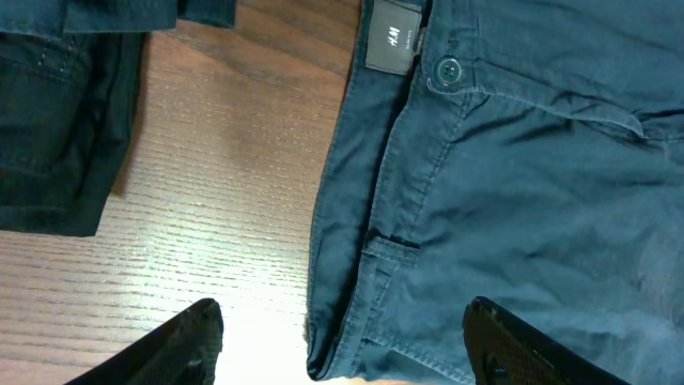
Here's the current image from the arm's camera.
[request] Which is closest to the camera between point (x=140, y=120) and point (x=55, y=221)?
[reply] Point (x=55, y=221).
[request] Depth reading at point (x=467, y=266)? [centimetres] A rough figure will do.
[reply] About 23 cm.
[request] distance camera point (x=333, y=276)
[centimetres] A rough figure will do.
[reply] About 22 cm.
[request] Say the depth of point (x=421, y=275). [centimetres] A rough figure will do.
[reply] About 23 cm.
[request] Depth to point (x=478, y=256), please. [centimetres] A rough figure will do.
[reply] About 24 cm.
[request] Say how far point (x=421, y=275) is from point (x=333, y=276). [centimetres] A rough figure will do.
[reply] About 6 cm.
[request] What's the distance from my viewpoint to point (x=482, y=186)? [centimetres] A rough figure will do.
[reply] About 23 cm.
